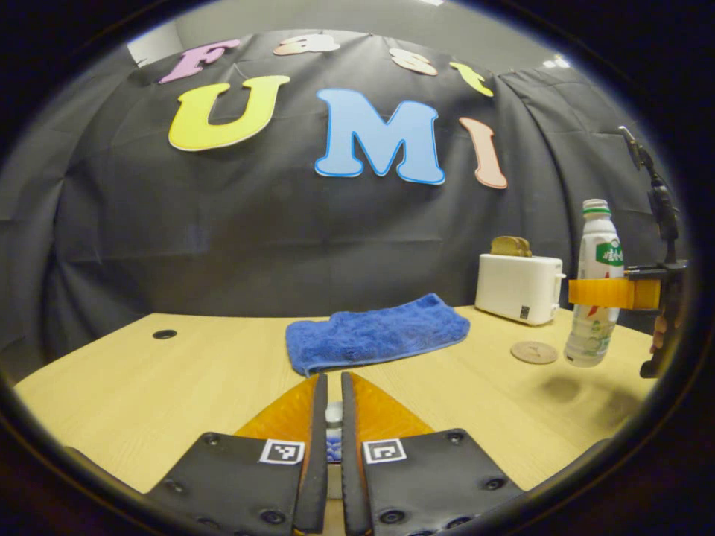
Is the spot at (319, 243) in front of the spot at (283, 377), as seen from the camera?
nope
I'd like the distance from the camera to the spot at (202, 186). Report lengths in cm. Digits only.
44.3
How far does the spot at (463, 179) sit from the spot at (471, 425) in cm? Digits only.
67.5
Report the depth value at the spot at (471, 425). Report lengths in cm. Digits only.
17.7
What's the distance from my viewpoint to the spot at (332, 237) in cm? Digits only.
54.9
